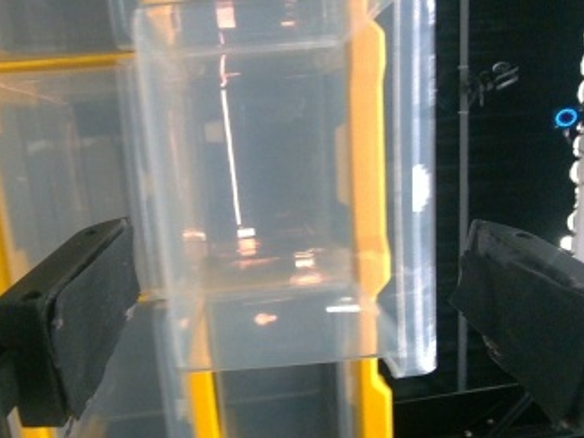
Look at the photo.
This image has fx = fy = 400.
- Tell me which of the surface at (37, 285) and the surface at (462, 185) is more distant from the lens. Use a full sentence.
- When the surface at (37, 285) and the surface at (462, 185) are compared by camera distance, the farther is the surface at (462, 185).
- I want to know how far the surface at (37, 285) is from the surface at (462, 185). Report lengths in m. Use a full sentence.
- A straight line from the surface at (37, 285) to the surface at (462, 185) would be 2.71 metres long.
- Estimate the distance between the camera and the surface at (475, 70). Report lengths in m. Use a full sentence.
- The depth of the surface at (475, 70) is 2.43 metres.
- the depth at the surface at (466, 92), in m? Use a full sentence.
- The distance between the camera and the surface at (466, 92) comes out to 2.42 metres.
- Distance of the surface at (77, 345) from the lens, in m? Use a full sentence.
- The scene depth at the surface at (77, 345) is 0.07 metres.
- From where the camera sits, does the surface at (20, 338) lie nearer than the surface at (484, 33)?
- Yep.
